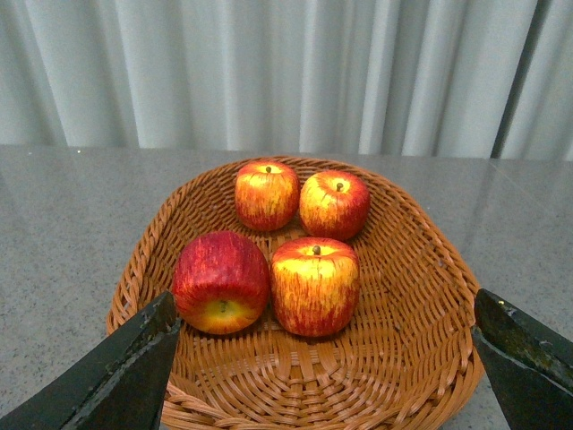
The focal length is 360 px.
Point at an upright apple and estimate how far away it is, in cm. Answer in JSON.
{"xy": [315, 285], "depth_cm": 23.7}
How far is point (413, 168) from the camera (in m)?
0.60
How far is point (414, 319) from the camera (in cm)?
26.3
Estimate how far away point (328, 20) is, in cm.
56.2
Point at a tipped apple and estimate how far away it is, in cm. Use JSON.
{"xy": [221, 282], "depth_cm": 22.9}
